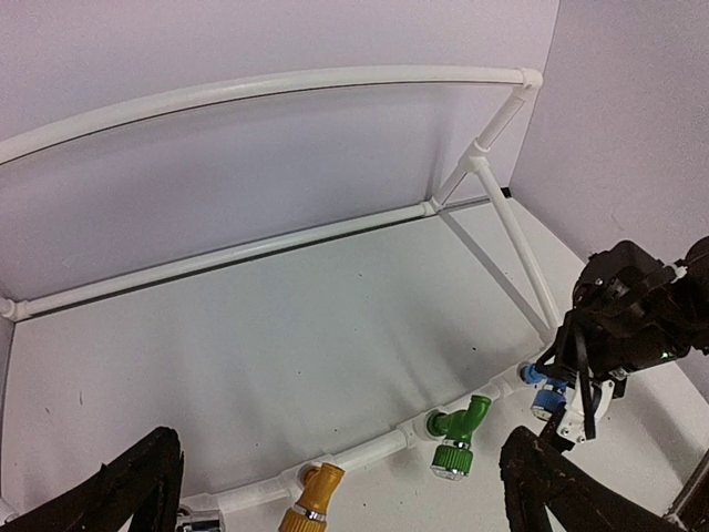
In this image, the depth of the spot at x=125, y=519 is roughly 6.1 cm.
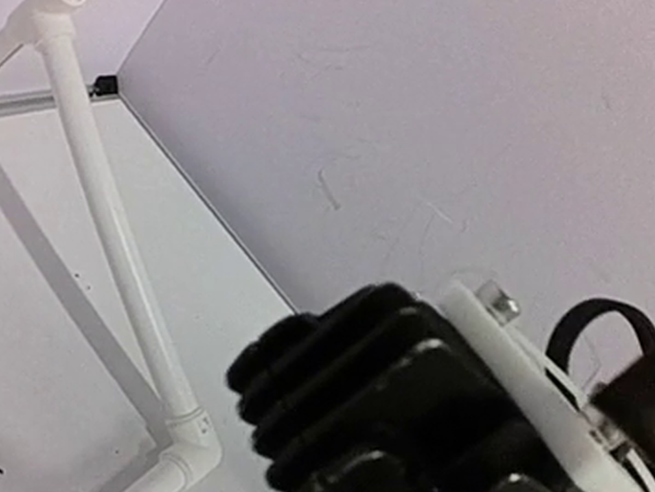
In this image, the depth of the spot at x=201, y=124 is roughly 70.9 cm.
